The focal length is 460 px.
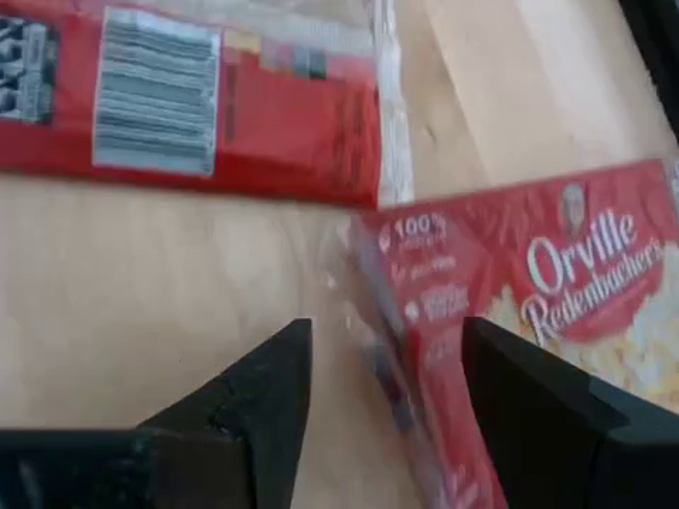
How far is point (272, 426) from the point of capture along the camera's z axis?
0.069 meters

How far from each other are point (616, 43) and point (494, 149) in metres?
0.102

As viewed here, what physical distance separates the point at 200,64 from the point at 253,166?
0.096 ft

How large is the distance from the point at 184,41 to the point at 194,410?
0.314 ft

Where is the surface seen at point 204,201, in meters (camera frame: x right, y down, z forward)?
(-0.035, -0.014, 0.118)

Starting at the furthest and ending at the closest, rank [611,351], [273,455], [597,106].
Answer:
[597,106]
[611,351]
[273,455]

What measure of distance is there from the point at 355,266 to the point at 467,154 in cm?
6.0

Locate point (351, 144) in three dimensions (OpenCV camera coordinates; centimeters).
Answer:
(0.3, -3.2, 13.2)

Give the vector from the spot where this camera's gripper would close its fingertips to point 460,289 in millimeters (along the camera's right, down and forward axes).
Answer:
(23, -9, 18)

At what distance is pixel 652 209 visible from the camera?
0.170 metres

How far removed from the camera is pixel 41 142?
0.336 feet

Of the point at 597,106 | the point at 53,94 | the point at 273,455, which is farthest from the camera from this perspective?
the point at 597,106

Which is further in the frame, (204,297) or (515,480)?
(204,297)

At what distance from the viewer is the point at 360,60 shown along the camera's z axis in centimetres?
13.8

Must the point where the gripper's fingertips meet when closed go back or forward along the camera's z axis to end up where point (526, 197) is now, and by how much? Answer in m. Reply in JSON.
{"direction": "forward", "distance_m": 0.037}

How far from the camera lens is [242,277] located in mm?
117

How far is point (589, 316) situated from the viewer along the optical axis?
144mm

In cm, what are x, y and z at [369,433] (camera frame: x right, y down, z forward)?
(0.8, 4.7, 11.9)

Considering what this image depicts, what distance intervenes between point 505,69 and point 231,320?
0.455ft

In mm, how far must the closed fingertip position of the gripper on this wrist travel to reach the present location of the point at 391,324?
10

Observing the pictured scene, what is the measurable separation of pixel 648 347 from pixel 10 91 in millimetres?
196

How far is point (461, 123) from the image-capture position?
158mm

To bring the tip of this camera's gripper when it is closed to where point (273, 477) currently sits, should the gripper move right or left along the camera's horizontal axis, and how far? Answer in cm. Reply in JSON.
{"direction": "left", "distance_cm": 2.1}

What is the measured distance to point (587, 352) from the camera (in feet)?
0.460

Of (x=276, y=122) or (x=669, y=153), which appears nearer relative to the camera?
(x=276, y=122)

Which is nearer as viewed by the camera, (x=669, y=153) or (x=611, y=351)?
(x=611, y=351)

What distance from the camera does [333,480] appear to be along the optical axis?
11.3 cm
